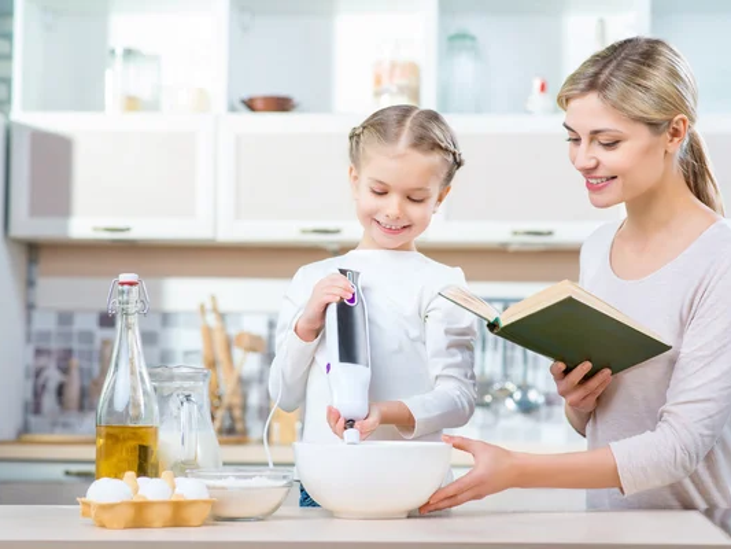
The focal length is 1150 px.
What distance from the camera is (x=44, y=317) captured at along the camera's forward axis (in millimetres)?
4102

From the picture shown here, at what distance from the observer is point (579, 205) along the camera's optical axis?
3.67m

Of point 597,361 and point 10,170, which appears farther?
point 10,170

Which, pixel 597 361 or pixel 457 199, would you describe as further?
pixel 457 199

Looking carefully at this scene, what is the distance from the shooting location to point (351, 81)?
409 cm

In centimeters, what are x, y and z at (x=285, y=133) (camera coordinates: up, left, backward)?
(46, 26, -375)

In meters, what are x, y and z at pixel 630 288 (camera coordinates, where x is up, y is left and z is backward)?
(-0.02, -0.40, -1.74)

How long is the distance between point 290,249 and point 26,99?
1020 millimetres

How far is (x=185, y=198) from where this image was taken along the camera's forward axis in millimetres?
3756

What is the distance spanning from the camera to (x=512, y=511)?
5.25ft

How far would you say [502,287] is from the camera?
13.1ft

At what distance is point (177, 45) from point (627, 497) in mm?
2885

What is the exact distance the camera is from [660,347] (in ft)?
4.98

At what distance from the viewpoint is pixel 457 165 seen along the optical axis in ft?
6.40

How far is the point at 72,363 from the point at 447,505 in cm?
279

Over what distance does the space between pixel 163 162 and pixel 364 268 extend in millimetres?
1988

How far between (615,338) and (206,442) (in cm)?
57

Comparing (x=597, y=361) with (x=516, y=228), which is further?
(x=516, y=228)

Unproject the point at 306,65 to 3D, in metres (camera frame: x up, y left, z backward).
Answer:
(0.74, 0.21, -4.09)

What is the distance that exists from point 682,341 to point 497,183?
2065 millimetres

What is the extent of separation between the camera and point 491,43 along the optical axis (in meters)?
4.05
